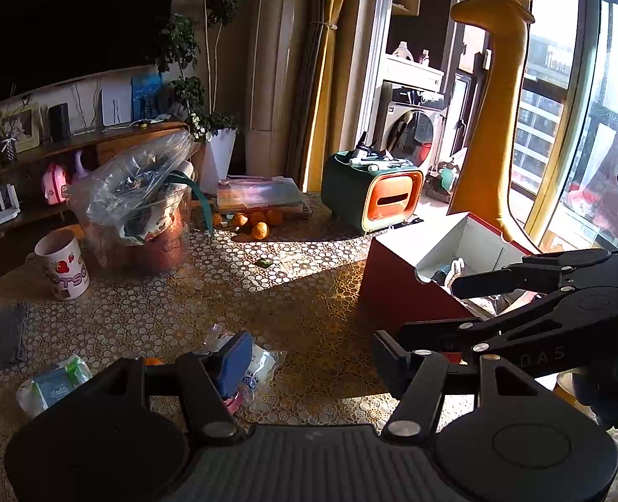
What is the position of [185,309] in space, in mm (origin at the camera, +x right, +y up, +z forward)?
(-183, -86, 434)

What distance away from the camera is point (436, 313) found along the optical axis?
1.215 ft

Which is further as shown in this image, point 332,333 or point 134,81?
point 134,81

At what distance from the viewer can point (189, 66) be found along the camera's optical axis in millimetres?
1474

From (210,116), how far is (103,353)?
1.575m

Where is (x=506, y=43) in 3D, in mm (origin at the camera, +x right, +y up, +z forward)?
(534, 573, 590)

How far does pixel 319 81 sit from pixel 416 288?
4.915 feet

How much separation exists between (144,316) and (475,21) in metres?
1.040

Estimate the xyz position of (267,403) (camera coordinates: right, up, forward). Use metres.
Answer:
(-0.048, -0.173, 0.327)

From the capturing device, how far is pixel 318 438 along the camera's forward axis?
0.185 ft

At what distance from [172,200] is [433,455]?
0.499m

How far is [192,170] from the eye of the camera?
1.603 ft

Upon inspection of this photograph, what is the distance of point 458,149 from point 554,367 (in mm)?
2899

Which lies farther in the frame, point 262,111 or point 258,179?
point 262,111

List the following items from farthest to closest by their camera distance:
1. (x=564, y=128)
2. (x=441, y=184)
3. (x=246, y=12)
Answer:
(x=441, y=184) > (x=246, y=12) > (x=564, y=128)

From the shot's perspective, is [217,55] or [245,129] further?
[245,129]

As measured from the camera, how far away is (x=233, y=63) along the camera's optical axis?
158.8 centimetres

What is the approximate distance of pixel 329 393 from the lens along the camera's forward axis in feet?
1.137

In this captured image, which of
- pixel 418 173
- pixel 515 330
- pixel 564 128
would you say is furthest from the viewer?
pixel 564 128

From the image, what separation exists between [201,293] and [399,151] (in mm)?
1840

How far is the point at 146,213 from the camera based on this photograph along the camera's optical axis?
17.67 inches

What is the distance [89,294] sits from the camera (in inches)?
16.75

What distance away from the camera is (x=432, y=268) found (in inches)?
22.91
